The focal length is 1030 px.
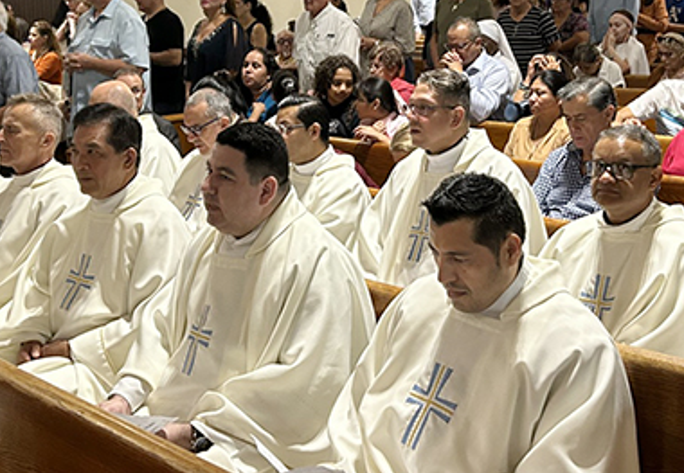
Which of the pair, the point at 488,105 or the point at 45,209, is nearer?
the point at 45,209

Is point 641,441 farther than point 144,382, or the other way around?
point 144,382

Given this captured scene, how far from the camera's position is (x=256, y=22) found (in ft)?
29.1

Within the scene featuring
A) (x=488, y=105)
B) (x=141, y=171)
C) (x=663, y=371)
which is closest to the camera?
(x=663, y=371)

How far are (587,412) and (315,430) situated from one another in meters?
0.87

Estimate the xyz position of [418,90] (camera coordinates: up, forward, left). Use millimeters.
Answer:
(583, 4091, -304)

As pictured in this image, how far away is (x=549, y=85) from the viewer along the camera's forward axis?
519 cm

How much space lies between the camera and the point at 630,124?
319 cm

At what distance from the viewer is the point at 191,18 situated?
34.7 ft

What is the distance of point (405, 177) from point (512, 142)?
4.34ft

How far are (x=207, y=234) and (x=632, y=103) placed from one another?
368 cm

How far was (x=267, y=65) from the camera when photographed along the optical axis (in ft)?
21.5

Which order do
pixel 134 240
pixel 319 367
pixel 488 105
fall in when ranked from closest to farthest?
pixel 319 367 → pixel 134 240 → pixel 488 105

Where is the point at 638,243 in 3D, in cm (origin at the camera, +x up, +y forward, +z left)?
(-2, 316, -89)

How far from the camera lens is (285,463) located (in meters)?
2.65

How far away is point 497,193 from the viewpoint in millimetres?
2139

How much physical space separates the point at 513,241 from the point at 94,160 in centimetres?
174

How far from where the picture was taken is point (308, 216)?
292cm

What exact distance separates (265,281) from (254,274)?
0.16ft

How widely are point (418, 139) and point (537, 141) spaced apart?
1.29 meters

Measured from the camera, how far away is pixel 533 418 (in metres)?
2.11

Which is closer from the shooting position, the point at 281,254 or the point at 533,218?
the point at 281,254

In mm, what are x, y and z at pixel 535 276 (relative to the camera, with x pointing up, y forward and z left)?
(-88, 2385, -440)
